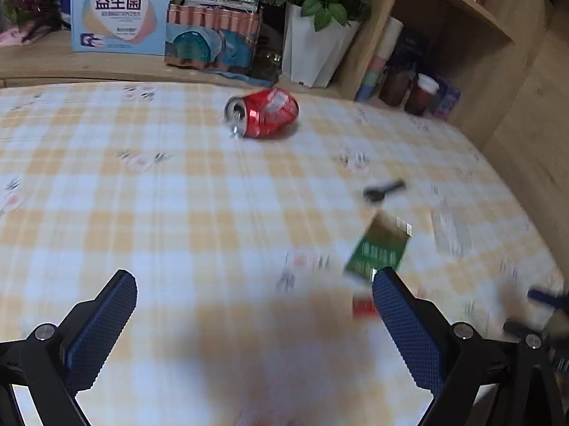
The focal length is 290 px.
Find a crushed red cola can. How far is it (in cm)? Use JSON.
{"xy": [260, 114], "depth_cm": 38.5}
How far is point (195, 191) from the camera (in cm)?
32.6
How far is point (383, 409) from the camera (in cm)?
18.7
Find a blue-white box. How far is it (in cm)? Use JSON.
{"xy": [120, 2], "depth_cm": 53.6}
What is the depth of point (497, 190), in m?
0.521
